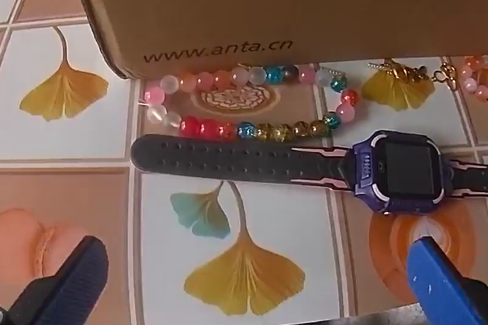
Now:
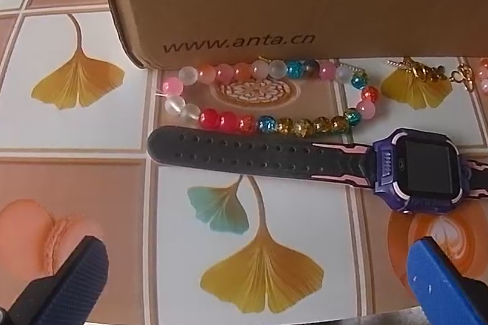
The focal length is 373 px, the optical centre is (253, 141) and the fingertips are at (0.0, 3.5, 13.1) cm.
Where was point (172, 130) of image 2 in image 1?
[154, 138]
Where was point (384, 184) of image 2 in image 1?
[364, 186]
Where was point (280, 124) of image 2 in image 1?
[259, 129]
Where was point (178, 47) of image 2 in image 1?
[157, 57]
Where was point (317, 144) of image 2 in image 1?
[296, 149]
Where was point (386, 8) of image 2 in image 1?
[361, 11]
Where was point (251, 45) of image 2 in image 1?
[230, 52]
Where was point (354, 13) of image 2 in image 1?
[330, 17]
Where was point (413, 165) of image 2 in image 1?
[393, 166]
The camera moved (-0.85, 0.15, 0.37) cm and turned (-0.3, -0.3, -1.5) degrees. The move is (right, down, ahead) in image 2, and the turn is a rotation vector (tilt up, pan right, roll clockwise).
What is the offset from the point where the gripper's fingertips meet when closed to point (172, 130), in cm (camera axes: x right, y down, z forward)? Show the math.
In image 1: (154, 138)
Lens distortion: small
Without the rotation = (154, 138) rotated by (0.3, 0.3, 1.5) degrees = (156, 133)
Shift in x = 156 - 172 = -16 px
Pixels from centre = 156 - 253 = -97 px
Depth = (focal length · move right - pixels from centre · move ahead) / shift = (373 · (-0.85) - (-97) · 0.37) / (-16) = (-317.05 - (-35.89)) / (-16) = -281.16 / (-16) = 17.6 cm
Right of the camera = (x - centre x) · depth / focal length = (172 - 253) · 17.6 / 373 = -3.8 cm
Down from the camera = (y - centre y) · depth / focal length = (130 - 141) · 17.6 / 373 = -0.5 cm
Offset = (right, down, depth) - fingertips = (-3.8, -0.5, 17.6) - (0.0, 3.5, 13.1) = (-3.8, -4.0, 4.5) cm
Would closing now pinch that exact spot? no
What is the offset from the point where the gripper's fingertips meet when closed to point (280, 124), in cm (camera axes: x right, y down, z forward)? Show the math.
In image 1: (259, 129)
Lens distortion: small
Without the rotation = (259, 129) rotated by (0.3, 0.3, 1.5) degrees = (261, 127)
Shift in x = 261 - 280 = -19 px
Pixels from centre = 261 - 253 = 8 px
Depth = (focal length · move right - pixels from centre · move ahead) / shift = (373 · (-0.85) - 8 · 0.37) / (-19) = (-317.05 - 2.96) / (-19) = -320.01 / (-19) = 16.8 cm
Right of the camera = (x - centre x) · depth / focal length = (280 - 253) · 16.8 / 373 = 1.2 cm
Down from the camera = (y - centre y) · depth / focal length = (124 - 141) · 16.8 / 373 = -0.8 cm
Offset = (right, down, depth) - fingertips = (1.2, -0.8, 16.8) - (0.0, 3.5, 13.1) = (1.2, -4.3, 3.7) cm
Would closing now pinch that exact spot? no
